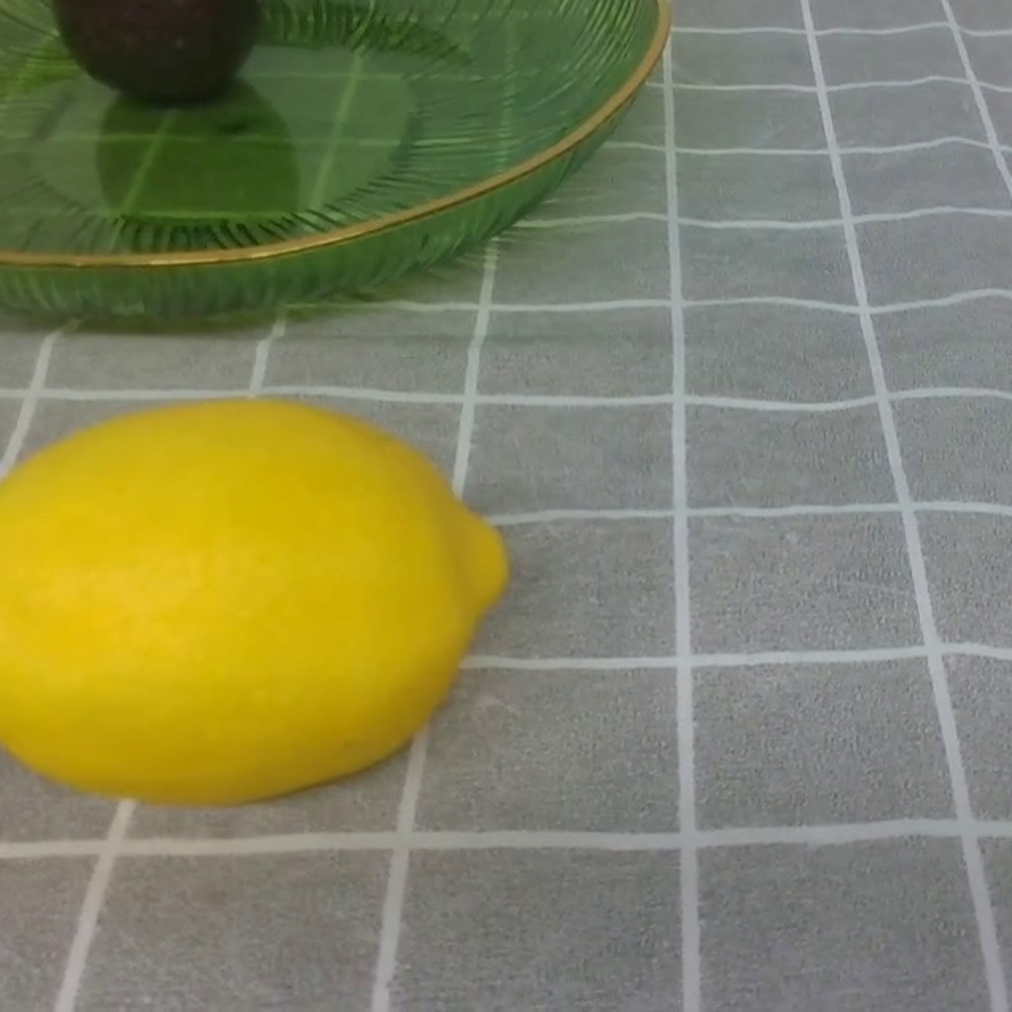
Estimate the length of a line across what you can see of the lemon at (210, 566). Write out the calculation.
Actual span ≈ 6.4 cm
Opposite edges: (210, 401), (210, 804)
Span in pixels = 804 − 401 = 403 px
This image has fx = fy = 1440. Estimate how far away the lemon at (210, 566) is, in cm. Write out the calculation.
Depth = focal length × actual span ÷ span in pixels = 1440 × 6.4 ÷ 403 = 22.9 cm
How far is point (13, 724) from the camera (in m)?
0.217
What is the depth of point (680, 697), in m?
0.265
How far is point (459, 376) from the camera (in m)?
0.332
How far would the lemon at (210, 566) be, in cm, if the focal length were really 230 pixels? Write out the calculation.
Depth = focal length × actual span ÷ span in pixels = 230 × 6.4 ÷ 403 = 3.7 cm
